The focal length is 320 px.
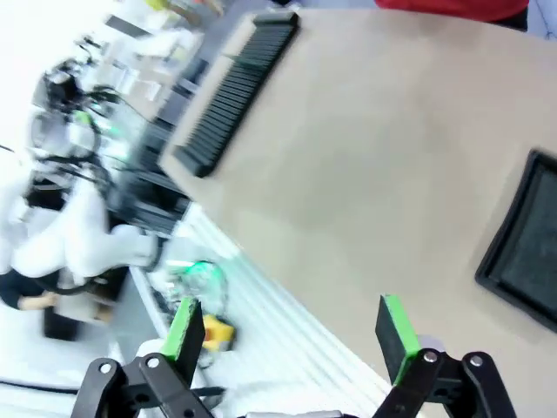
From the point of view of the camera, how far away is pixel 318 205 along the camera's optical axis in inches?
20.80

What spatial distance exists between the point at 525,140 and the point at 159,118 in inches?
72.59

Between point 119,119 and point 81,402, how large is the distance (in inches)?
98.71

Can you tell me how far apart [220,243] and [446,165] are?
0.671m

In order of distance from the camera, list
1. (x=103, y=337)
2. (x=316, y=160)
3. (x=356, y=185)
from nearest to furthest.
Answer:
(x=356, y=185), (x=316, y=160), (x=103, y=337)

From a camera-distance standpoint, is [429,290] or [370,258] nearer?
[429,290]

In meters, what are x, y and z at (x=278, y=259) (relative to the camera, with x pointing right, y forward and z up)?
(-0.003, 0.557, -0.079)

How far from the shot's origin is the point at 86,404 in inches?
2.84

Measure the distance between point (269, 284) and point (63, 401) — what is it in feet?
7.699

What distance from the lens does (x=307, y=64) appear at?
0.642m

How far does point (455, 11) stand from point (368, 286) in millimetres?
554

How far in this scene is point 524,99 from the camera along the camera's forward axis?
328mm

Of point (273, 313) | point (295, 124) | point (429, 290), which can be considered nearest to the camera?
point (429, 290)

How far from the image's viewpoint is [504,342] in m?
0.284

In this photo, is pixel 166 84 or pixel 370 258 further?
pixel 166 84

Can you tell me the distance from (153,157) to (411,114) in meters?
1.710

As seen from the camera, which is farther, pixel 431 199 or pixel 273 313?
pixel 273 313

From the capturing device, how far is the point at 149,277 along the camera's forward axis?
1.089 metres

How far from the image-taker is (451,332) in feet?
1.097

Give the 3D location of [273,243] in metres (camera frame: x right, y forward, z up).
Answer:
(-0.011, 0.573, -0.051)

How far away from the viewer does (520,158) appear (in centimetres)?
32.3

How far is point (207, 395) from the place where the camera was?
0.647 meters

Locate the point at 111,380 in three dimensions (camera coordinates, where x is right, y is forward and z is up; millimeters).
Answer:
(-54, 81, -53)
